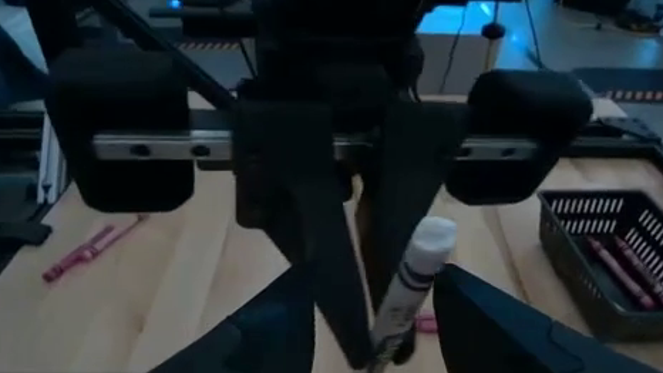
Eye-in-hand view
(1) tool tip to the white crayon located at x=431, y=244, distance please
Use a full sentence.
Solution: The gap from the gripper tips to the white crayon located at x=431, y=244 is around 2cm.
